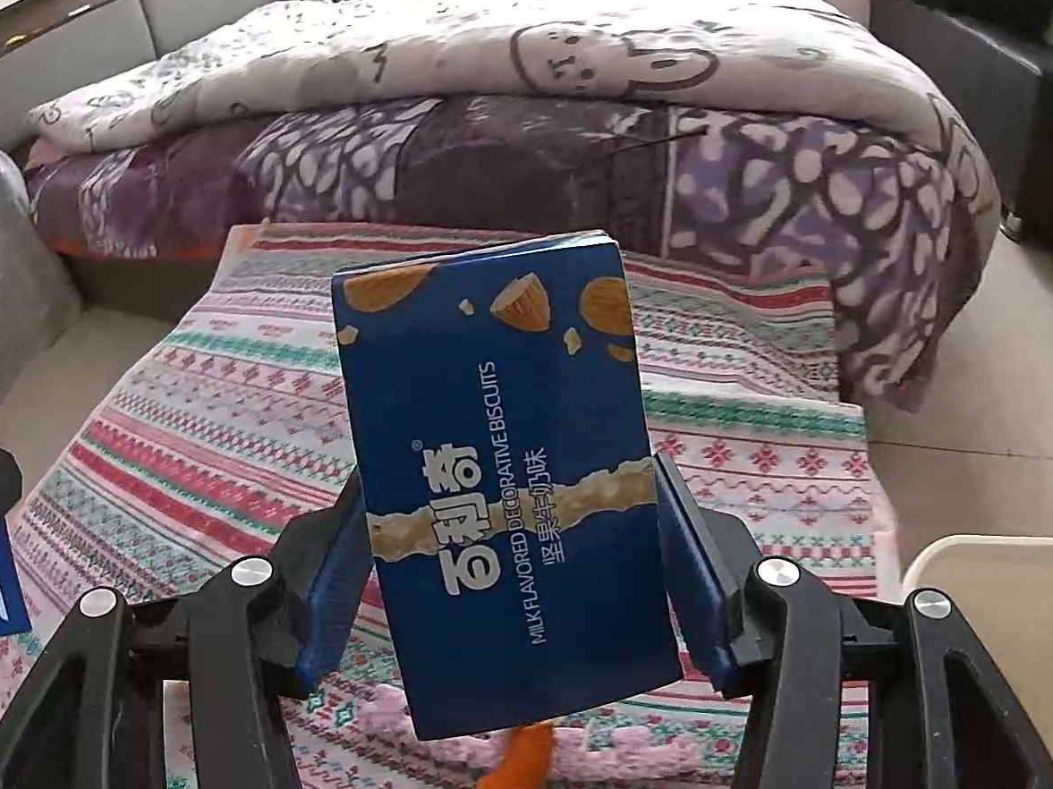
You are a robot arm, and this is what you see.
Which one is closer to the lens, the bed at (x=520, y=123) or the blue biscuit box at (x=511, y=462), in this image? The blue biscuit box sits closer.
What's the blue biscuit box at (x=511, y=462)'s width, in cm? 5.4cm, roughly.
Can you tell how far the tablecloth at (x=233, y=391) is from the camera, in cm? I'd estimate 39.4cm.
